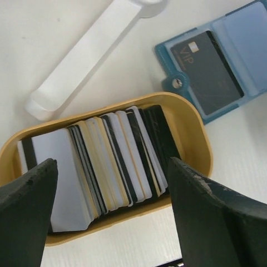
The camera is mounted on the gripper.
From this vantage point, how far off is the teal card holder at x=259, y=53? (in mm) Leave out the unit. -> 288
depth of the black card at x=206, y=70
(in mm) Leave out the unit. -> 275
If you measured straight from the point at x=222, y=39 to the point at x=248, y=99 with a ruler, what would you get? (in mm) Leave out the unit. -> 74
At what distance from the camera does the credit cards at x=109, y=162 appear? (in mm) Leave out the unit. -> 219
Estimate the distance from the camera to the tan oval tray at x=195, y=139. (in mm) Leave out the unit. -> 239
which of the point at x=222, y=39 and the point at x=95, y=31 does the camera see from farther away -> point at x=222, y=39
Camera-wise, the point at x=254, y=101 or the point at x=192, y=174, which is closer? -> point at x=192, y=174
